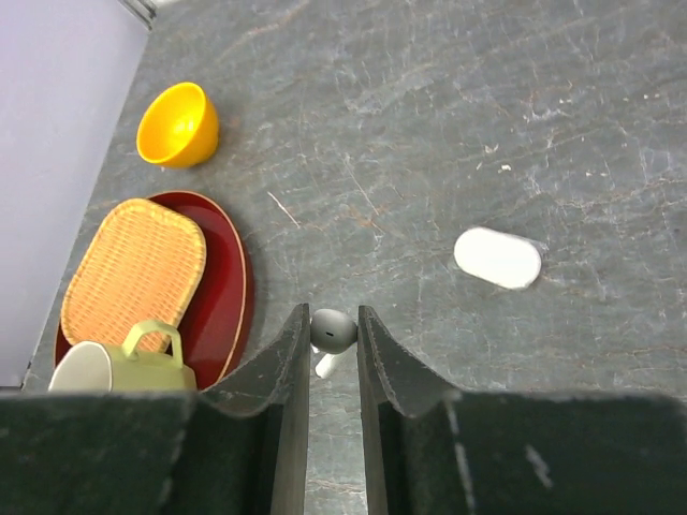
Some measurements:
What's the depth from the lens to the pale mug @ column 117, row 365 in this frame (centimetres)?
The camera is 34.3 cm from the pale mug @ column 117, row 365.

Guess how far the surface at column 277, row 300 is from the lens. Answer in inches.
Depth: 16.9 in.

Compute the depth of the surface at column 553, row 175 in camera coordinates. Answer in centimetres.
The camera is 34.7 cm from the surface at column 553, row 175.

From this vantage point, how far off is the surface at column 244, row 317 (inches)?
16.2 in from the camera.

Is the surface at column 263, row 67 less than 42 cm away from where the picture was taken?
No.

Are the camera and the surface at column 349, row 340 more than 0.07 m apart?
Yes.

